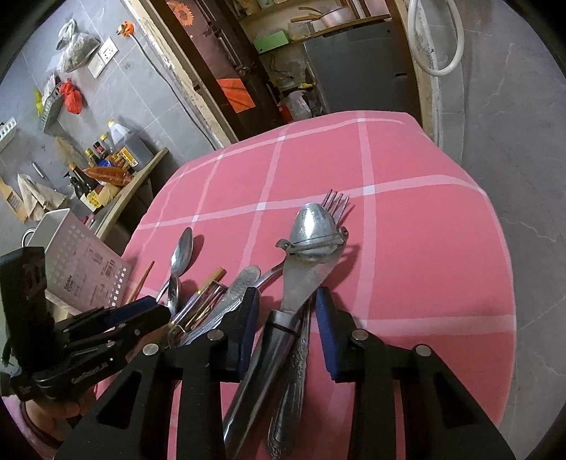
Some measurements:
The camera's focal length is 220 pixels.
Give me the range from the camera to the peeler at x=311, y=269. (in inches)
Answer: I'd say 4.9 inches.
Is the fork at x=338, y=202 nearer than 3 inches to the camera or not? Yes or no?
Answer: No.
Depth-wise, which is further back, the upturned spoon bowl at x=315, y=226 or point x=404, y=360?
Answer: The upturned spoon bowl at x=315, y=226, by depth.
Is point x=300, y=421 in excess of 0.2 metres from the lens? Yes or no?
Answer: No.
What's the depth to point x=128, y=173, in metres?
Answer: Approximately 0.645 metres.
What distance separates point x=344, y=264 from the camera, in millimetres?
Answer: Maybe 129 millimetres.
